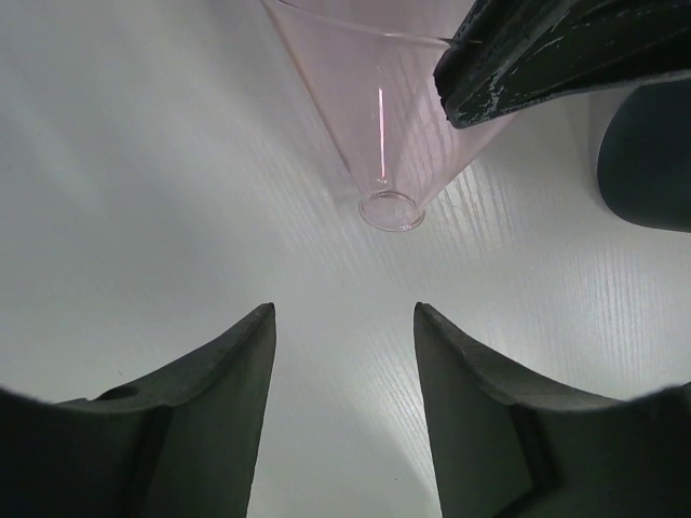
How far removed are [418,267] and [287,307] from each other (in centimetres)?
7.6

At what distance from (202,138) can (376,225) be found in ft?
0.31

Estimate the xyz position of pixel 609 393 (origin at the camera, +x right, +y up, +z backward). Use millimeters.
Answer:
(202, -102, -324)

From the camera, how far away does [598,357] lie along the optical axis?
0.30m

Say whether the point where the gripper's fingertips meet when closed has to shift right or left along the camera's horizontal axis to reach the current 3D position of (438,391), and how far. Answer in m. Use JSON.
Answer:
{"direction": "right", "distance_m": 0.026}

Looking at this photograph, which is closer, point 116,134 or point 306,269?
point 116,134

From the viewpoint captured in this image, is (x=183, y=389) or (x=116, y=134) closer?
(x=183, y=389)

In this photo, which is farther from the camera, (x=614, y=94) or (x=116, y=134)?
(x=614, y=94)

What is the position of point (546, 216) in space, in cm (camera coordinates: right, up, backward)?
(11.6, 2.7, -24.7)

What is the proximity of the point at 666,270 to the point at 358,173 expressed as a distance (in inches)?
9.24

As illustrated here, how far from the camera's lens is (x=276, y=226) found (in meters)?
0.21

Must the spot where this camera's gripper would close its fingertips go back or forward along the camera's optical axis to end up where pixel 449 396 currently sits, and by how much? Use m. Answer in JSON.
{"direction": "back", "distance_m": 0.049}

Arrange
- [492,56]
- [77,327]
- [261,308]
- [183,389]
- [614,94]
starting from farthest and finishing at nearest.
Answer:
[614,94]
[77,327]
[261,308]
[492,56]
[183,389]

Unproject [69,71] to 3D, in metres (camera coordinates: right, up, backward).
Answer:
(-0.110, 0.075, -0.164)

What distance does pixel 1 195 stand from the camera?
0.571ft

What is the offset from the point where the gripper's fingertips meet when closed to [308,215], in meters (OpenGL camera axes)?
(-0.019, 0.041, -0.061)

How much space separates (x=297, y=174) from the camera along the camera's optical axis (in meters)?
0.20

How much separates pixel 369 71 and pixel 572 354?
237mm

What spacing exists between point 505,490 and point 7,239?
0.21 meters

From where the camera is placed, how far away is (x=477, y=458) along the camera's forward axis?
0.08 metres

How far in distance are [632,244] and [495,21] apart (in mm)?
236

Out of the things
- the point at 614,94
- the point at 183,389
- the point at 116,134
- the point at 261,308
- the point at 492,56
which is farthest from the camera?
the point at 614,94

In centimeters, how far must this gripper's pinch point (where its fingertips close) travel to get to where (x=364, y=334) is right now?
9.9

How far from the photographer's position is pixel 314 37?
0.18m

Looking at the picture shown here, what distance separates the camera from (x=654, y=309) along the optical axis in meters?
0.30

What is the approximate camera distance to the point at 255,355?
118mm

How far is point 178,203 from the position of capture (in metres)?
0.19
